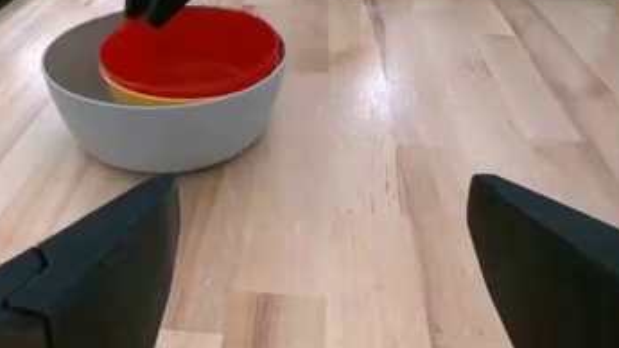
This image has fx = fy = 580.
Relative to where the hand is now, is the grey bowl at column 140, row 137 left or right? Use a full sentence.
Compared with the jaws, the grey bowl at column 140, row 137 is off to the left.
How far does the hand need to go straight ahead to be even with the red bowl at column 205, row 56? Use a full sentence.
In the pointing direction, the distance still to close between the jaws and the red bowl at column 205, row 56 is 31 cm.
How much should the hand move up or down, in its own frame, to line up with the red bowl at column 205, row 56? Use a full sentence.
The up/down move of the end effector in its own frame that lines it up with the red bowl at column 205, row 56 is 6 cm down.
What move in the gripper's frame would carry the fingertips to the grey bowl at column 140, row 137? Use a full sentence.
The hand-frame displacement from the fingertips to the grey bowl at column 140, row 137 is 9 cm left, 7 cm down and 21 cm forward.
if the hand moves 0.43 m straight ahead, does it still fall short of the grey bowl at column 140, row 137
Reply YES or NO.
NO
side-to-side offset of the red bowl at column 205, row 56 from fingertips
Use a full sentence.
The sideways correction needed to align the end effector with the red bowl at column 205, row 56 is 6 cm left.
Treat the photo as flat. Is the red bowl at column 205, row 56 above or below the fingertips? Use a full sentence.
The red bowl at column 205, row 56 appears above the fingertips in the photo.
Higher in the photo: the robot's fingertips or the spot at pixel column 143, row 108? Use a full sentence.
In the photo, the spot at pixel column 143, row 108 appears higher than the robot's fingertips.
